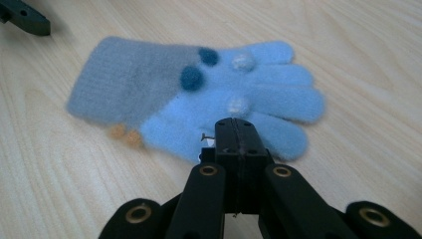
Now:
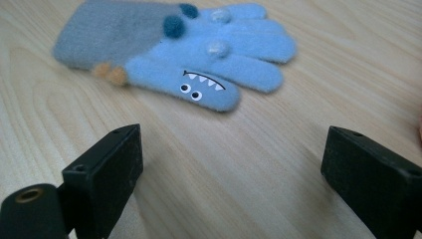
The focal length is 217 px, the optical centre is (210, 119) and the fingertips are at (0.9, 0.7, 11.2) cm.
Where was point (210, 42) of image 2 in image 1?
[231, 98]
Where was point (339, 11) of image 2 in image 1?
[377, 51]
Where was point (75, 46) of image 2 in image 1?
[89, 103]
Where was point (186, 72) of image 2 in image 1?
[204, 136]
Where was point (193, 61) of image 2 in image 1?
[212, 121]
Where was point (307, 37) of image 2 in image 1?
[337, 87]
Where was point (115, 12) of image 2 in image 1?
[130, 60]
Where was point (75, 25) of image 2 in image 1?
[88, 77]
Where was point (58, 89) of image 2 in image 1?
[73, 142]
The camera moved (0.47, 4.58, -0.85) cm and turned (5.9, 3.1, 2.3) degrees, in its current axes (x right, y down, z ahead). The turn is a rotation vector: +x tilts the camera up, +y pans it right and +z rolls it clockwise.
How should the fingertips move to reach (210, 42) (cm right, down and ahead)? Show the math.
Same point in image 1: (231, 98)
Lens distortion: small
Without the rotation = (231, 98) rotated by (-5.9, -3.1, -2.3) degrees = (219, 120)
Parallax in y = 120 - 42 = 78 px
Pixels from centre = 120 - 119 = 1 px
Depth = (focal length * move down - pixels from centre * move ahead) / parallax = (217 * 4.58 - 1 * (-0.85)) / 78 = (993.86 - (-0.85)) / 78 = 994.71 / 78 = 12.8 cm
Right of the camera = (x - centre x) * depth / focal length = (210 - 210) * 12.8 / 217 = 0.0 cm
Down from the camera = (y - centre y) * depth / focal length = (42 - 119) * 12.8 / 217 = -4.5 cm
Offset = (right, down, depth) - fingertips = (0.0, -4.5, 12.8) - (0.9, 0.7, 11.2) = (-0.9, -5.2, 1.6) cm
Would the fingertips close on that exact spot? no
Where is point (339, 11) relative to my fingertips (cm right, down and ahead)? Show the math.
Same point in image 1: (377, 51)
Lens distortion: small
Without the rotation = (377, 51) rotated by (-5.9, -3.1, -2.3) degrees = (353, 71)
Parallax in y = 71 - 11 = 60 px
Pixels from centre = 71 - 119 = -48 px
Depth = (focal length * move down - pixels from centre * move ahead) / parallax = (217 * 4.58 - (-48) * (-0.85)) / 60 = (993.86 - 40.8) / 60 = 953.06 / 60 = 15.9 cm
Right of the camera: about 9.6 cm
Down from the camera: about -8.0 cm
Offset = (right, down, depth) - fingertips = (9.6, -8.0, 15.9) - (0.9, 0.7, 11.2) = (8.7, -8.7, 4.7) cm
Would the fingertips close on that exact spot? no
